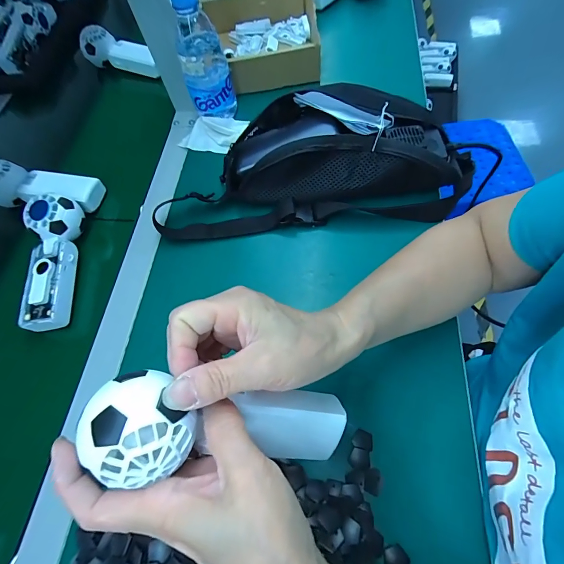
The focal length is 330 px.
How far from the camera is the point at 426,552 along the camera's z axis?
0.830ft

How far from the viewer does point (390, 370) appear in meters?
0.32

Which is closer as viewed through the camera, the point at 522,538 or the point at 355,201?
the point at 522,538

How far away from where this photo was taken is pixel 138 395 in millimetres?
178

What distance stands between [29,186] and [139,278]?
0.708 feet

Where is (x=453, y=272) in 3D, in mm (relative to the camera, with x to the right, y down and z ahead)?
(145, -8, 278)

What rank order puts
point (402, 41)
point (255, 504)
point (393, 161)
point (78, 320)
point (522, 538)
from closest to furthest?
point (255, 504)
point (522, 538)
point (393, 161)
point (78, 320)
point (402, 41)

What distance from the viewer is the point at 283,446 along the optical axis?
0.23 m

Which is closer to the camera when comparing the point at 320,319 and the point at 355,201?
the point at 320,319

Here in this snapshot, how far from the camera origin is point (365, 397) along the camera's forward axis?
312 millimetres

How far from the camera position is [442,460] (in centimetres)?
28.0

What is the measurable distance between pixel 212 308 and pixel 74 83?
88.2 centimetres

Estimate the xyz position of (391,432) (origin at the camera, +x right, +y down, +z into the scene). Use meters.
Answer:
(0.099, 0.136, 0.298)

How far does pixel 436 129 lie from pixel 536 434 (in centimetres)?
32.9

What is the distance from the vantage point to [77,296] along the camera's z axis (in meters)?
0.41

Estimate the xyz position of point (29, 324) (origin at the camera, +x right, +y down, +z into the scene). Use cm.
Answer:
(-28.1, 4.7, 36.6)

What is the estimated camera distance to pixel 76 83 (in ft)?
2.57

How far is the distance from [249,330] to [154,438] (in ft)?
0.24

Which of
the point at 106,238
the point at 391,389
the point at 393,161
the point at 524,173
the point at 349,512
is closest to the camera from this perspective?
the point at 349,512

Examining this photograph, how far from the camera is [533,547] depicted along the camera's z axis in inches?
6.97

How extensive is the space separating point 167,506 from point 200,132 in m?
0.47

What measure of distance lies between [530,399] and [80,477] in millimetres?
269

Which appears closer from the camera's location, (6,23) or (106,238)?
(106,238)
